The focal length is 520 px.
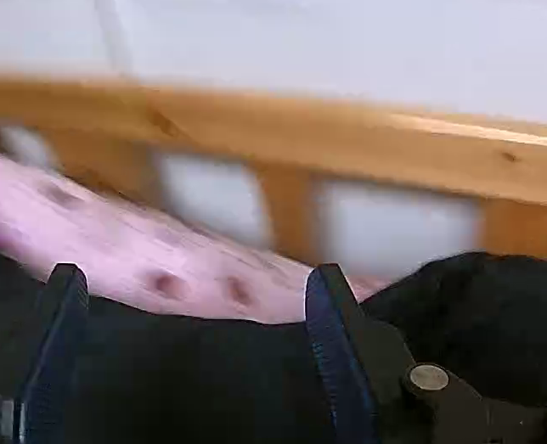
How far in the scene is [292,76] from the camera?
42.9 cm

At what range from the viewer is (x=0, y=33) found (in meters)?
0.538

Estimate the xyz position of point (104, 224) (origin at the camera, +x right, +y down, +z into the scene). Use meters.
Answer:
(-0.100, 0.003, 0.302)

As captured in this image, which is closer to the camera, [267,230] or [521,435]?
[521,435]

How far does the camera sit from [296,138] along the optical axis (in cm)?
39.1

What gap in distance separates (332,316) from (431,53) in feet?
1.042

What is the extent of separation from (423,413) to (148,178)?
473mm

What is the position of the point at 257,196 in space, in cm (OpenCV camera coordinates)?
(-1.4, -2.3, 47.6)

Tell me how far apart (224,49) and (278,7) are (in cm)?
7.0

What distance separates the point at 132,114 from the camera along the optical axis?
0.447m

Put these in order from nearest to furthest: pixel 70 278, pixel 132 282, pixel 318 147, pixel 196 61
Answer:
1. pixel 70 278
2. pixel 132 282
3. pixel 318 147
4. pixel 196 61

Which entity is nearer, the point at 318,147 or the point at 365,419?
the point at 365,419

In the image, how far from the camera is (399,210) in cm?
43.5

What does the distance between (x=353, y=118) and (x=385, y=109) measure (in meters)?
0.023

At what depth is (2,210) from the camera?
288mm

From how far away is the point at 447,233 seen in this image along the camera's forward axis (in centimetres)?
42.6

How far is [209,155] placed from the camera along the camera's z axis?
47.3 centimetres

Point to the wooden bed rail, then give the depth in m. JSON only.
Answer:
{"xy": [442, 155], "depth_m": 0.346}
